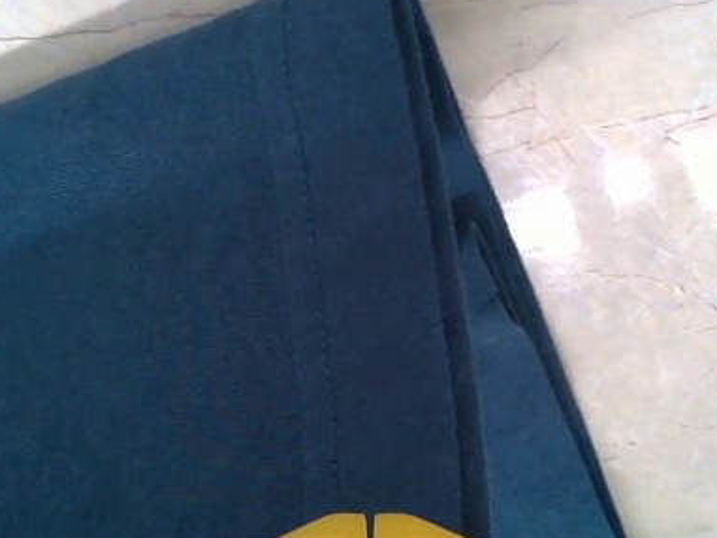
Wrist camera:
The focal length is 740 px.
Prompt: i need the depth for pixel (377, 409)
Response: 13.8 centimeters

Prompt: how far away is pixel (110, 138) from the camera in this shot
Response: 14.7 centimeters

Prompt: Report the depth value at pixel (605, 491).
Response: 19.1 centimeters

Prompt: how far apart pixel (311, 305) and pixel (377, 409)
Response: 2.3 centimeters

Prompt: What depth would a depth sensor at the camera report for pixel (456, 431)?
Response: 13.4 centimeters

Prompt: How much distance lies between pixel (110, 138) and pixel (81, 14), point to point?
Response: 2.4 centimeters

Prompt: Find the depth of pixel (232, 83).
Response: 14.1 centimeters

